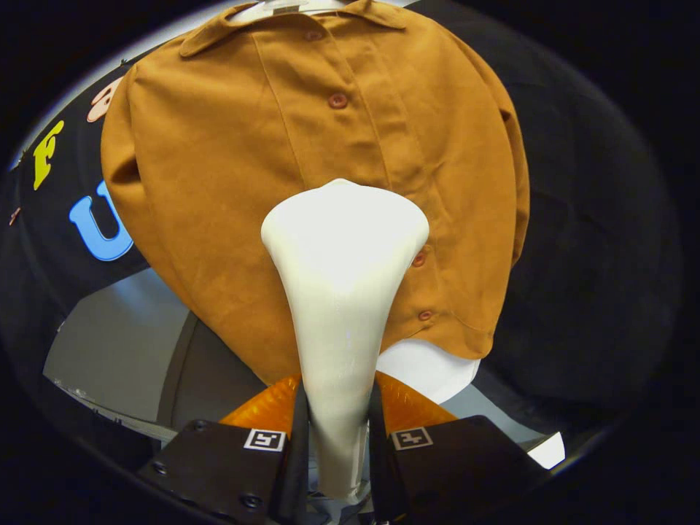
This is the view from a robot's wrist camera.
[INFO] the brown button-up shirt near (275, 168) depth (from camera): 17.1 cm
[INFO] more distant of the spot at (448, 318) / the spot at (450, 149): the spot at (448, 318)
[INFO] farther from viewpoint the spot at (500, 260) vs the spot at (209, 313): the spot at (500, 260)
